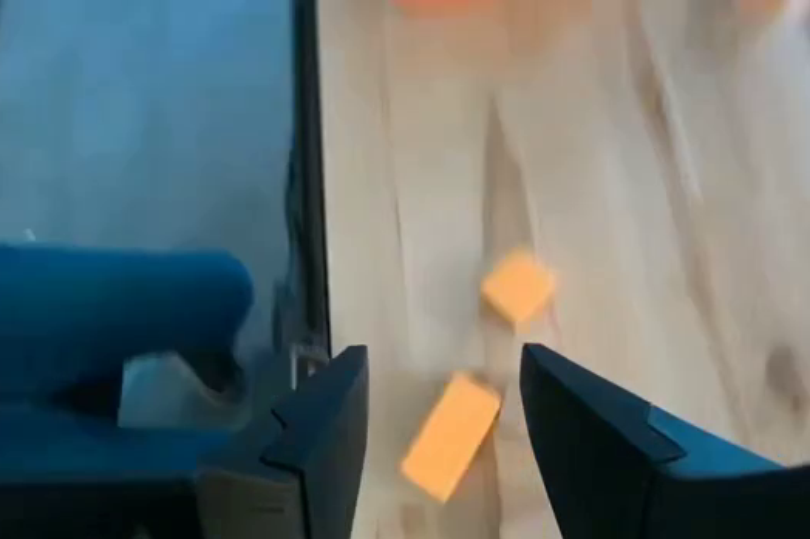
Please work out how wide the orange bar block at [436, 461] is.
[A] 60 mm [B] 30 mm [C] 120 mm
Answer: [B] 30 mm
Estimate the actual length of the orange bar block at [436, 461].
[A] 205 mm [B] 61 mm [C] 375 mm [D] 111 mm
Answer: [B] 61 mm
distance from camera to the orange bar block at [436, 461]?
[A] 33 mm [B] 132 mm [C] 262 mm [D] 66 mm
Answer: [C] 262 mm
